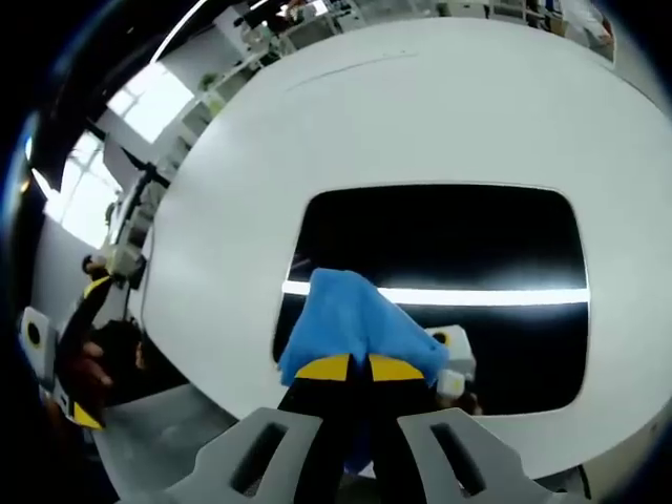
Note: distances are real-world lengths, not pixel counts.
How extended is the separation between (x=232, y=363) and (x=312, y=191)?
18.8 cm

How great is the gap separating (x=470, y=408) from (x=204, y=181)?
51.9cm

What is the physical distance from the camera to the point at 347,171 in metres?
0.204

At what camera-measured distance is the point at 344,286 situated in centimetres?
12.9

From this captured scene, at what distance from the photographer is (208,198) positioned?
316mm

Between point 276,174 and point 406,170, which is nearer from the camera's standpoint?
point 406,170

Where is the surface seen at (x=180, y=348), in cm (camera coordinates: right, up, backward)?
(-22.6, -12.3, -21.7)

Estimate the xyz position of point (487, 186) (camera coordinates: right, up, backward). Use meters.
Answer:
(0.107, 0.054, -0.139)

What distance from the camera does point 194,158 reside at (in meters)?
0.496

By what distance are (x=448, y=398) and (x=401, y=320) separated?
0.059 meters

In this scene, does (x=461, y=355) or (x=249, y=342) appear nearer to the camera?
(x=461, y=355)

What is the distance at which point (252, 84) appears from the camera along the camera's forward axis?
64.7 cm

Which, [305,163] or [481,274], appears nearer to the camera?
[481,274]

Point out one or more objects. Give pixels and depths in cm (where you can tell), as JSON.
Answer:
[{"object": "blue cleaning cloth", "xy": [348, 320], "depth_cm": 11.7}, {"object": "dark rectangular mirror", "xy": [441, 252]}, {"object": "white table", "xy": [420, 114], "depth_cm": 20.0}]

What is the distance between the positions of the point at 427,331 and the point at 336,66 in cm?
53.8

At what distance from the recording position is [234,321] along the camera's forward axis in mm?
191

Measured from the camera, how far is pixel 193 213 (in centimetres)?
32.5

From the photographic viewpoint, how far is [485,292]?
0.116 metres
